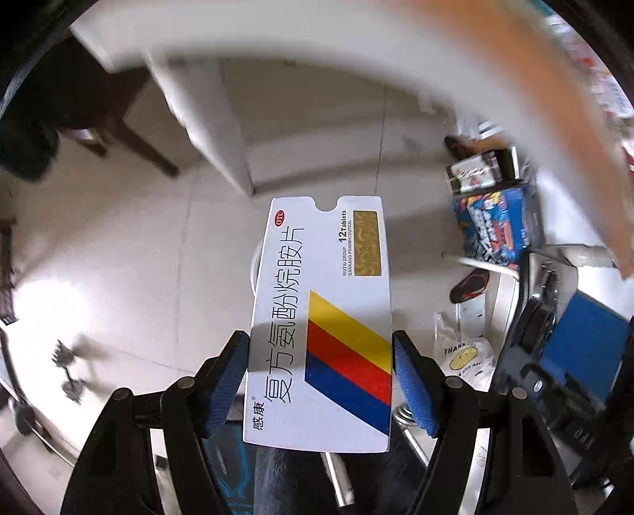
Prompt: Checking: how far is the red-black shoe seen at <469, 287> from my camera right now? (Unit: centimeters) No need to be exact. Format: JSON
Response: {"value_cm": 84}

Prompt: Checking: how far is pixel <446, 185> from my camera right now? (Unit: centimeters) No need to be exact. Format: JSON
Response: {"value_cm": 81}

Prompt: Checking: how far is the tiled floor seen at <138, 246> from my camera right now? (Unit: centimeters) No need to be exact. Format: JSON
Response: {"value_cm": 64}

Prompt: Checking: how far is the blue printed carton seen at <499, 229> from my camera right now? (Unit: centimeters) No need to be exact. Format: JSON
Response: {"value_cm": 62}

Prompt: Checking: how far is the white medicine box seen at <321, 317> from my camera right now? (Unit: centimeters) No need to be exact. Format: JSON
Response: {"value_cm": 10}

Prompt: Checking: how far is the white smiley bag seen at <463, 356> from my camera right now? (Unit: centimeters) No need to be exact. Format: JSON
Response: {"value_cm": 77}

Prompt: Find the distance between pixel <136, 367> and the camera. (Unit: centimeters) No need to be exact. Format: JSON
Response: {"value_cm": 67}

